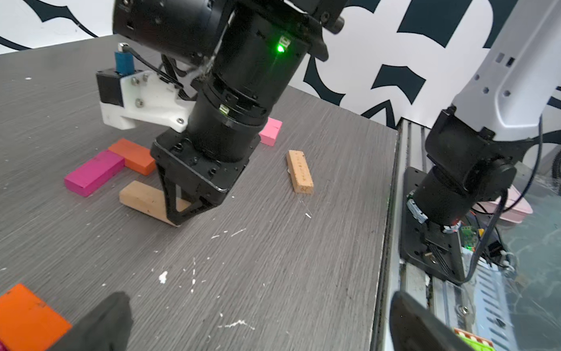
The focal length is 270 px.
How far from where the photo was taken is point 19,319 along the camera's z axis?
18.0 centimetres

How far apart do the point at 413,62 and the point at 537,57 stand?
376mm

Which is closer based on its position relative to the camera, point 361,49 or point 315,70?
point 361,49

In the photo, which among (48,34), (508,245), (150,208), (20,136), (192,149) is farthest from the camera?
(48,34)

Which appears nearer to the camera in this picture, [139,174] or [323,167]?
[139,174]

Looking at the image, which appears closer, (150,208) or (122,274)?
(122,274)

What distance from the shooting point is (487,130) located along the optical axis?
0.300 m

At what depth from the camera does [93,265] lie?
235 mm

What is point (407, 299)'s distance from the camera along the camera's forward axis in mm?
96

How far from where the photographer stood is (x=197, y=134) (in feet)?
0.672

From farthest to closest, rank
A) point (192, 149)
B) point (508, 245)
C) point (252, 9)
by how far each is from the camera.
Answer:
point (508, 245), point (192, 149), point (252, 9)

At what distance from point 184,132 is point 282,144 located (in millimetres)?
265

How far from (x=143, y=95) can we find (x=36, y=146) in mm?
213

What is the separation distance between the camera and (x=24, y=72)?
410 mm

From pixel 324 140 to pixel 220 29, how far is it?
38.2 cm

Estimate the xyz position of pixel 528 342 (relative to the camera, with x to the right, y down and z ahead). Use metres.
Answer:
(0.250, 0.158, 0.313)

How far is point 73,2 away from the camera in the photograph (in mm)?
528

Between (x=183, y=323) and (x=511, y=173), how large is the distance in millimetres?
367

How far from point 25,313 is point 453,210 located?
1.475 ft

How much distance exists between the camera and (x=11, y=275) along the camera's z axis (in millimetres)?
210

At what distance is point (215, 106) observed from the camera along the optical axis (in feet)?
0.626

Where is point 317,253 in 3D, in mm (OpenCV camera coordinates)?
(41, 83, 322)

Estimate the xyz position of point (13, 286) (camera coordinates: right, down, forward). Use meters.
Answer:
(-0.220, 0.085, 0.205)
